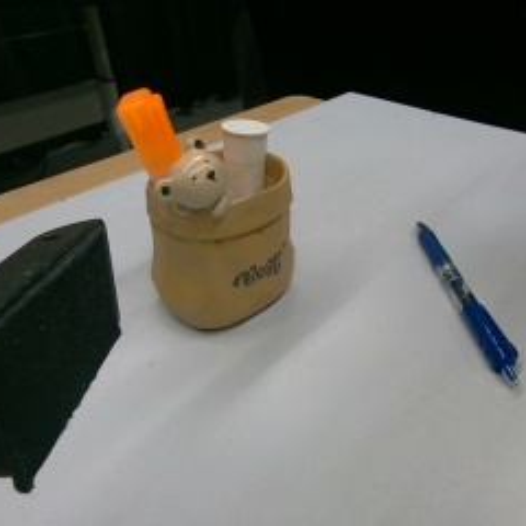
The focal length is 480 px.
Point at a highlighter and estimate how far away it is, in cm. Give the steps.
Pixel: (143, 117)
Endpoints: (133, 141), (170, 123)
Apparent span = sqrt((170 - 133)^2 + (141 - 123)^2) = 41 px
Real span: about 2.0 cm
Depth = focal length * real span / apparent span = 480 * 2.0 / 41 = 23.4 cm
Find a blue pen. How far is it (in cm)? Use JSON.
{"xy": [498, 349], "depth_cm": 24.2}
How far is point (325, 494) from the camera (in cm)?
19.2
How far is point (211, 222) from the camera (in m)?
0.231
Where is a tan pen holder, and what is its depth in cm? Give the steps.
Pixel: (220, 257)
Endpoints: (154, 246), (288, 238)
Apparent span = sqrt((288 - 154)^2 + (246 - 238)^2) = 134 px
Real span: about 7.2 cm
Depth = focal length * real span / apparent span = 480 * 7.2 / 134 = 25.8 cm
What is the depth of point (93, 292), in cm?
8.6
